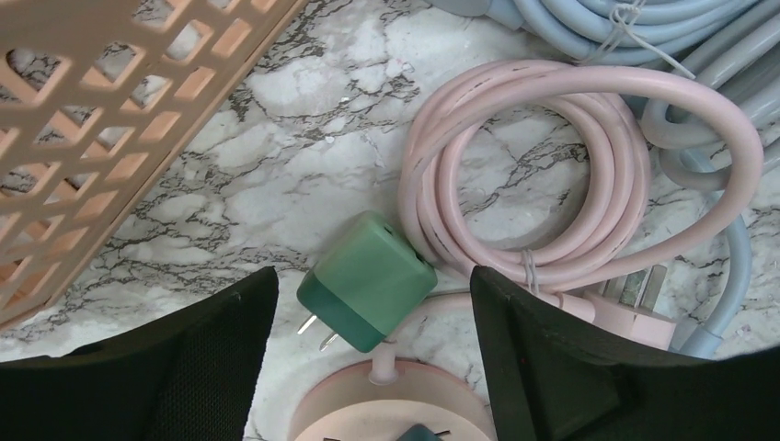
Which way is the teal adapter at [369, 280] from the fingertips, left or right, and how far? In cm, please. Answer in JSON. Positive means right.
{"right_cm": -0.2}
